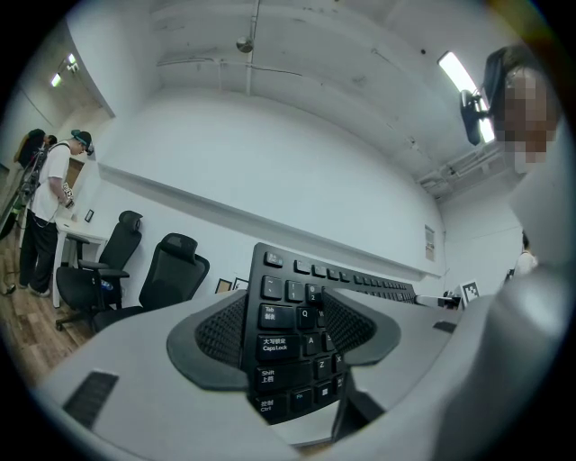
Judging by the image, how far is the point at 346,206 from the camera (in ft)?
2.323

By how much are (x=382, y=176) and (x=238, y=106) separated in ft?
3.498

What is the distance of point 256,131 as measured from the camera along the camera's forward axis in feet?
2.072

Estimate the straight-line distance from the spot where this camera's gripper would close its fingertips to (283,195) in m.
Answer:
0.558

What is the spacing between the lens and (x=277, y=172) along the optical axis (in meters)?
0.633

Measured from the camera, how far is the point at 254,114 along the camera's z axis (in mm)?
645

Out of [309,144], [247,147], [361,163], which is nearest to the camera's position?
[247,147]

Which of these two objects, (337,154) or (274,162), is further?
(337,154)

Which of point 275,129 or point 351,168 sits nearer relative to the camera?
point 275,129

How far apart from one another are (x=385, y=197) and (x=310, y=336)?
1024 mm

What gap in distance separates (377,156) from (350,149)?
0.905 feet

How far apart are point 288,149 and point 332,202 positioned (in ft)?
1.197

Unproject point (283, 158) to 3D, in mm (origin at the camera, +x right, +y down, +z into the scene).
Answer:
(-22, -363, 650)

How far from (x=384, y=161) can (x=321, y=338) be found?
1227mm

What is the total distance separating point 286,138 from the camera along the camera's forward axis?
669 millimetres

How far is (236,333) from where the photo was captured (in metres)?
0.072

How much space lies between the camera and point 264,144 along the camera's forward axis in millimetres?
633

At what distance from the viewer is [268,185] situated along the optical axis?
2.018ft

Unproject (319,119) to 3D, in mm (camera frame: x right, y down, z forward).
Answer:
(219, -735, 753)

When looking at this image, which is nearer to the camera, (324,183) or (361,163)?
(324,183)

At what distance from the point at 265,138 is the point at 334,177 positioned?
431 millimetres

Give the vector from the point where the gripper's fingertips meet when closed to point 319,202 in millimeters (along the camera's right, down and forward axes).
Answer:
(158, -188, 561)

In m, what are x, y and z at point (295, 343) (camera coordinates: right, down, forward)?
(0.006, 0.080, 0.078)

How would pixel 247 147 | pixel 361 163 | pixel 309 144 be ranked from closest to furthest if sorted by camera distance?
pixel 247 147
pixel 309 144
pixel 361 163

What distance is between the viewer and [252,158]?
24.03 inches

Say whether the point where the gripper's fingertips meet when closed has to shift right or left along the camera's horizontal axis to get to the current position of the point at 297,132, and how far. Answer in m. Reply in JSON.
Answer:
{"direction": "right", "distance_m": 0.051}
